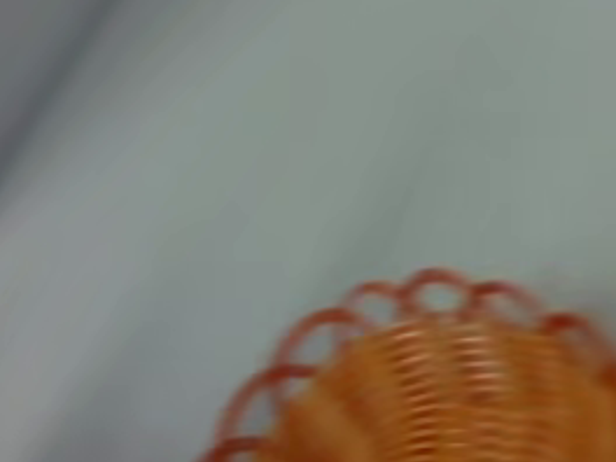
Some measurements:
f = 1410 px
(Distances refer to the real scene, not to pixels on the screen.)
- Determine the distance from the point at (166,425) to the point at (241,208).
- 12 cm
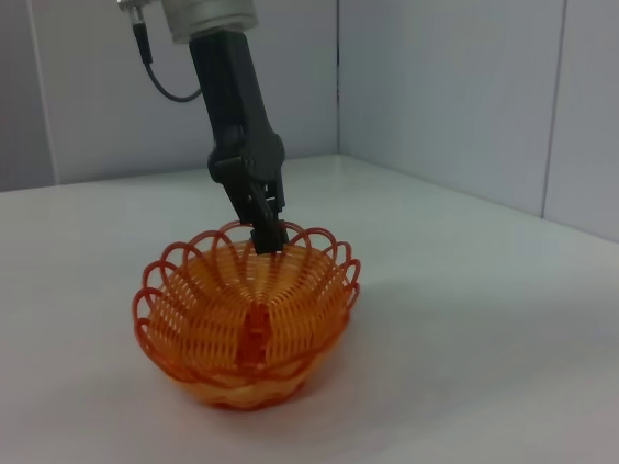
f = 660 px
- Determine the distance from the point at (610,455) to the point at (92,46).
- 71 cm
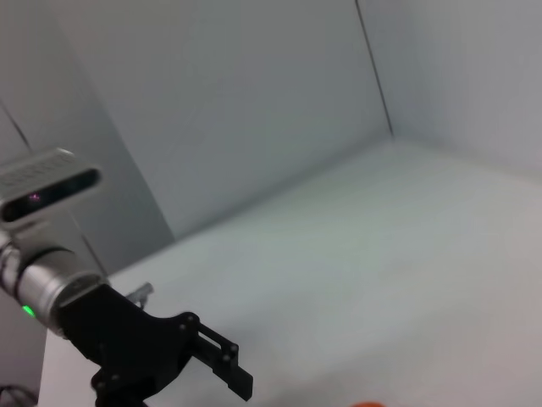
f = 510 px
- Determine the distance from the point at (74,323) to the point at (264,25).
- 51 cm
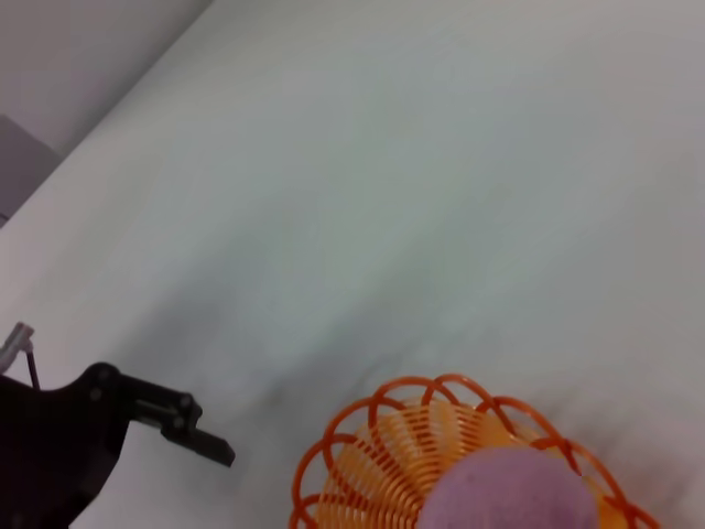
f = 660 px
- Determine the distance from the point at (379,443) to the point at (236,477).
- 11 cm
